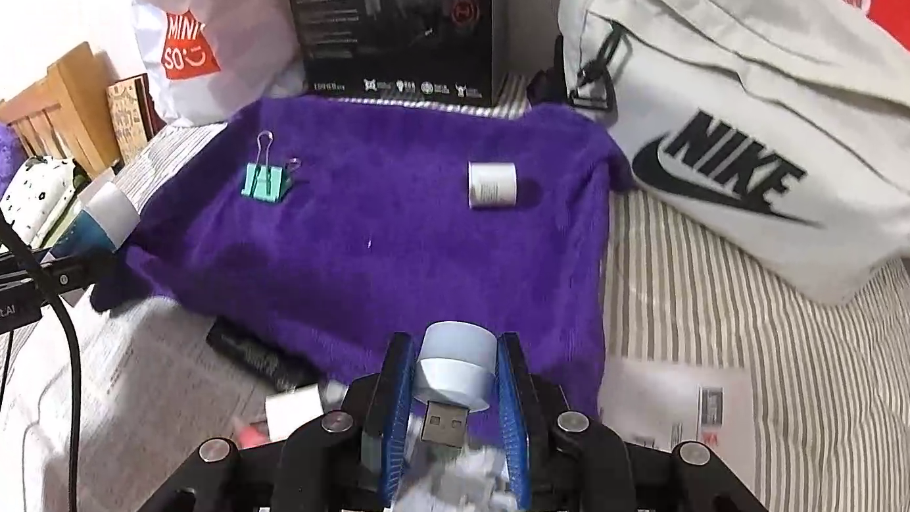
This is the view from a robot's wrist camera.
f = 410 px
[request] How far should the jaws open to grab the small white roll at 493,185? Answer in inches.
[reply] around 1.3 inches
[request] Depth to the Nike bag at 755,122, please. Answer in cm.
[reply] around 18.6 centimetres
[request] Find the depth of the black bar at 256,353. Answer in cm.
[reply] around 20.1 centimetres
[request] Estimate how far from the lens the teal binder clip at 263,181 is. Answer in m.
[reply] around 0.296 metres
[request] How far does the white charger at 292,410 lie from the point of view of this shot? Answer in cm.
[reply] around 16.7 centimetres
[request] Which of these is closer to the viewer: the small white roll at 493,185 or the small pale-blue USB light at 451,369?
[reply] the small pale-blue USB light
